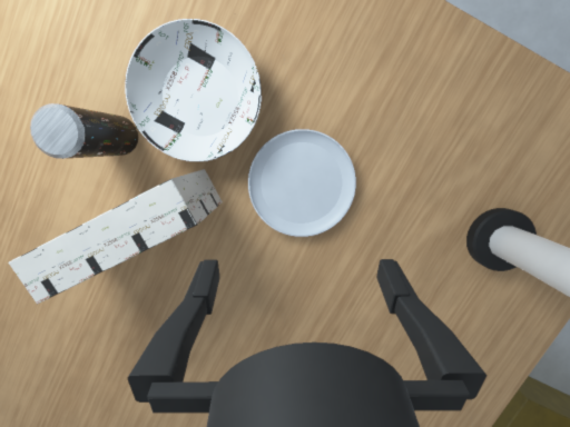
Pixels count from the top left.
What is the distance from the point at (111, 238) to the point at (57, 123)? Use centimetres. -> Approximately 12.2 cm.
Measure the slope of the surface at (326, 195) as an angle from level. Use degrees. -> Approximately 0 deg.
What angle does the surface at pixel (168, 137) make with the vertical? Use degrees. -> Approximately 45 deg.
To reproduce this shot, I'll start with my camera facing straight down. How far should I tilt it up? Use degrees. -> Approximately 11 deg.
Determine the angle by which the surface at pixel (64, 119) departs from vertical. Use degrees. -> Approximately 89 deg.
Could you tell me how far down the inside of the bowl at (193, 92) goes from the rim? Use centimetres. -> Approximately 3.6 cm.
